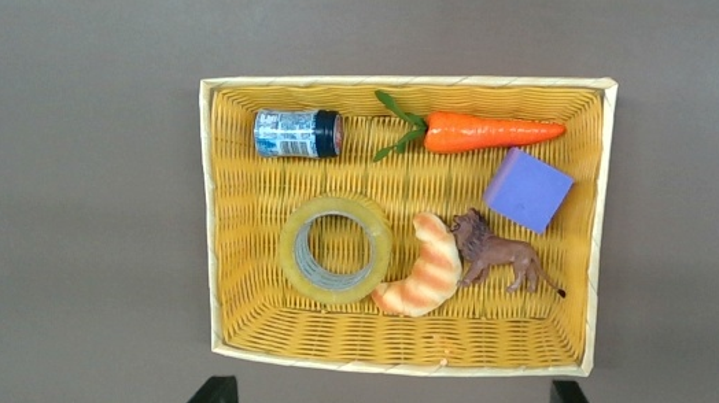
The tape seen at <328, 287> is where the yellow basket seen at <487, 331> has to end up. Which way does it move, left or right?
Left.
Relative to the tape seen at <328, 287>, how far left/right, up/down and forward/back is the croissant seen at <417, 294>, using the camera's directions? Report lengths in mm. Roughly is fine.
Right: 89 millimeters; down: 9 millimeters; forward: 15 millimeters.
